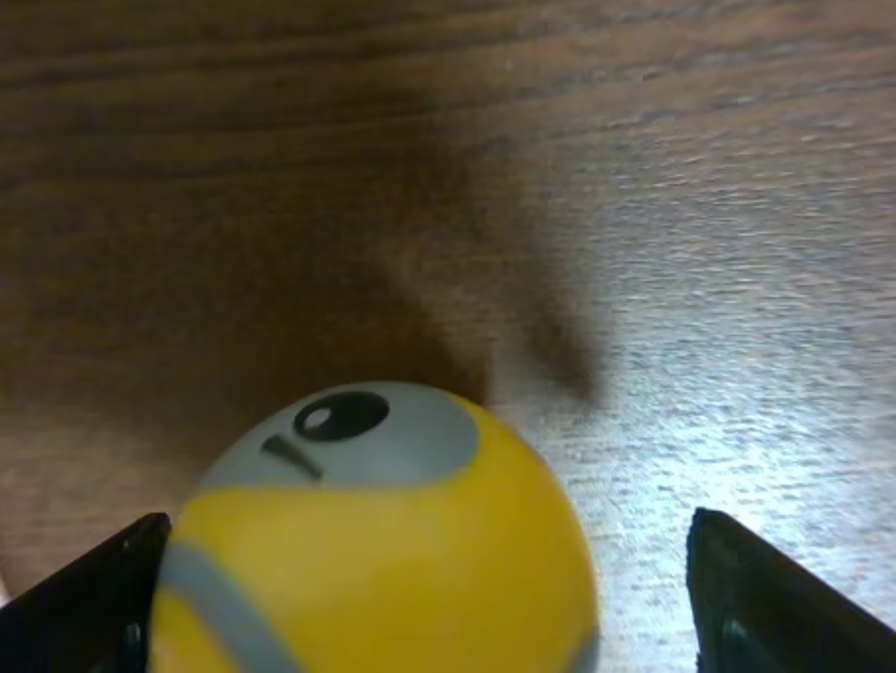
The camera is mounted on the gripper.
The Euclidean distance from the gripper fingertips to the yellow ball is 1.2 inches.
